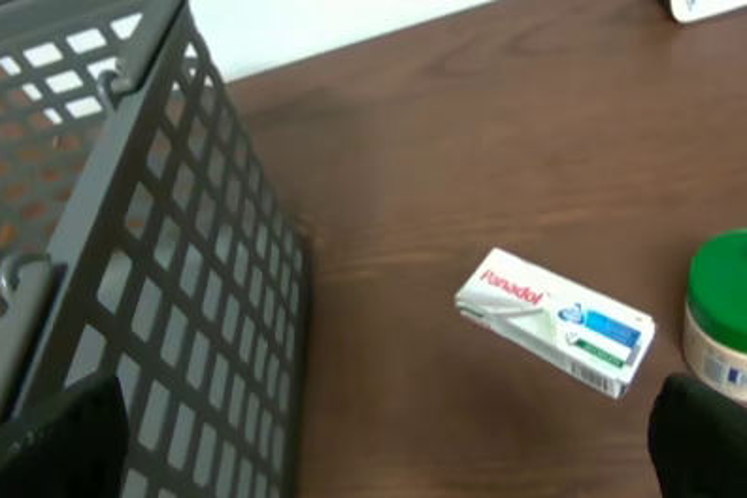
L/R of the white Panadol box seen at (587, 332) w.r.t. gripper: right
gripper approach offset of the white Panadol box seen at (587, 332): 229 mm
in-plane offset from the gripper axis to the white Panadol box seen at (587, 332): 122 mm to the right / 173 mm down
